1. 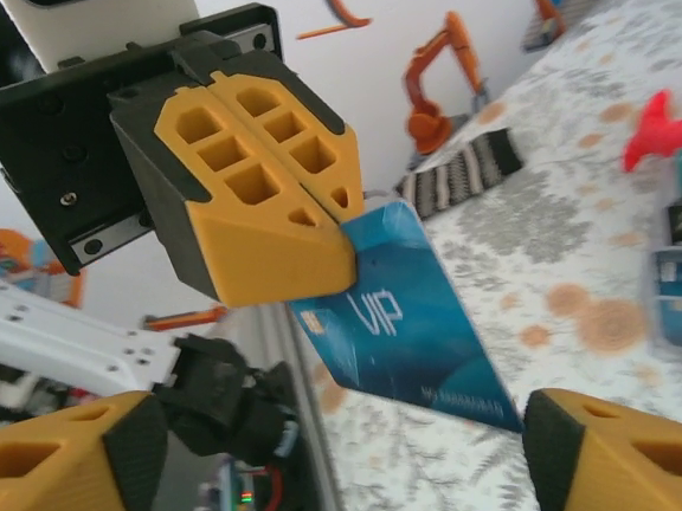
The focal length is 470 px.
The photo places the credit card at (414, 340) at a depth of 0.111 m.
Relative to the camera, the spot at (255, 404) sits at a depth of 0.449 m.
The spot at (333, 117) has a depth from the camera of 0.129 m.
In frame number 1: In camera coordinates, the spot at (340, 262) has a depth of 0.112 m.
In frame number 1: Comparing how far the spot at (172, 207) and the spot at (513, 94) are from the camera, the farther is the spot at (513, 94).
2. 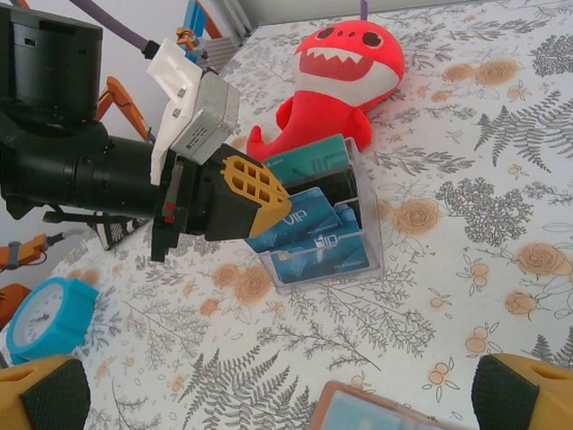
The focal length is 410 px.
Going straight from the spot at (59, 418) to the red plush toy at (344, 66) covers 0.423 m.
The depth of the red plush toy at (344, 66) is 0.439 m.
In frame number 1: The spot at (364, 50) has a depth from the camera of 0.636 m.
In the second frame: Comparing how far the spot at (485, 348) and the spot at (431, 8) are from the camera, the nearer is the spot at (485, 348).
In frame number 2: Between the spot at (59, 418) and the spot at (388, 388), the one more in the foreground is the spot at (59, 418).
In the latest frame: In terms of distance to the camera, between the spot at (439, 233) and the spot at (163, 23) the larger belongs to the spot at (163, 23).
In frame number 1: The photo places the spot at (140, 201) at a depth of 0.157 m.
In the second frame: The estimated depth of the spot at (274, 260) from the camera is 0.374 m.
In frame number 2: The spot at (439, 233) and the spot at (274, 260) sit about 0.148 m from each other.
